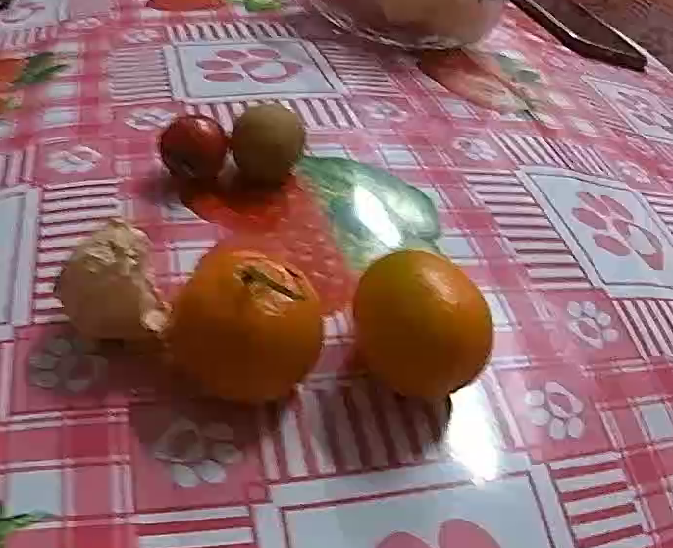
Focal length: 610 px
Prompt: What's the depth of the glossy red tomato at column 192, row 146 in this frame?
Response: Roughly 18.8 cm

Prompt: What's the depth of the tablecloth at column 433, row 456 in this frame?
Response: Roughly 13.9 cm

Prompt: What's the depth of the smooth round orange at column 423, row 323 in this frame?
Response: Roughly 13.3 cm

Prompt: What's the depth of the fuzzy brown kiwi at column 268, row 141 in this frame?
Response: Roughly 19.2 cm

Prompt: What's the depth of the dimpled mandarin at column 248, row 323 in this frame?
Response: Roughly 12.3 cm

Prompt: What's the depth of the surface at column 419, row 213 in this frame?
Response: Roughly 20.6 cm

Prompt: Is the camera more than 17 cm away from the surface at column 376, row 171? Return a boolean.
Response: True

